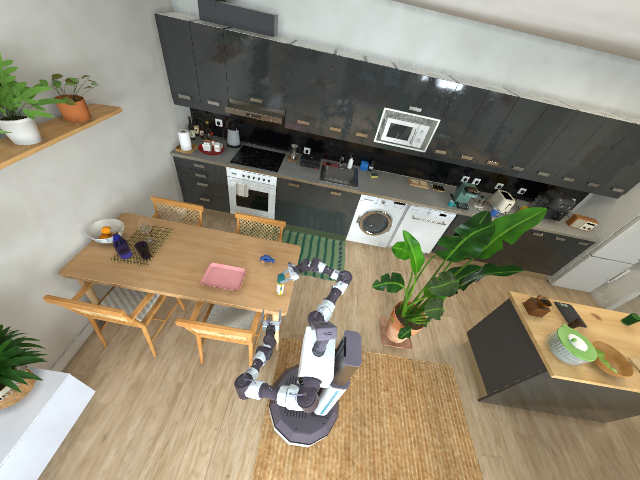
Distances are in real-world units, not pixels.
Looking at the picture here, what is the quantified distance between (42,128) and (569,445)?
4668 mm

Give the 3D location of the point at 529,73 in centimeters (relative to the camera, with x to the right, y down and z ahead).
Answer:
(212.9, -169.2, 257.0)

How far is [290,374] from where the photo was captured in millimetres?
2041

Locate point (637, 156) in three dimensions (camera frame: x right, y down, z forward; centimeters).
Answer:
(337.0, -88.6, 268.4)

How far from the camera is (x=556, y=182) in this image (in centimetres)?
297.8

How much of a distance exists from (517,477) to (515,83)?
3617 millimetres

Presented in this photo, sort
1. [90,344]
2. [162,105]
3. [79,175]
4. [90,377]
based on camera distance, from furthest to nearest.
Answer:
1. [162,105]
2. [90,344]
3. [90,377]
4. [79,175]

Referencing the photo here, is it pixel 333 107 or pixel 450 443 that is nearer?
pixel 450 443

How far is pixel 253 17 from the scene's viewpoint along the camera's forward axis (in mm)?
2355

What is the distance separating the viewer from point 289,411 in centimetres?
186.2

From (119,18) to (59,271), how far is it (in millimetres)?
1952

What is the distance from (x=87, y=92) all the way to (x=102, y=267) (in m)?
1.26

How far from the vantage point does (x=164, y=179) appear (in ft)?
9.45

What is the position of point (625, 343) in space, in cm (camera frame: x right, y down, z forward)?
(245.5, 83.2, 203.2)

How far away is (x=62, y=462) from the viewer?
1665 millimetres

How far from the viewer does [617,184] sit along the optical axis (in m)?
2.91

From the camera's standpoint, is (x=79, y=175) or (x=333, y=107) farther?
(x=333, y=107)

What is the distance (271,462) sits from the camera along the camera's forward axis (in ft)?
6.02

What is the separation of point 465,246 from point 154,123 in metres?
3.04

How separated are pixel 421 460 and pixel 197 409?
1.81 m

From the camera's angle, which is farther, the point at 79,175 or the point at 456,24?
the point at 456,24

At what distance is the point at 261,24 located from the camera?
2.38 meters

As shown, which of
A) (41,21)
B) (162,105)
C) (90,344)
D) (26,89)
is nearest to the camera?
(26,89)
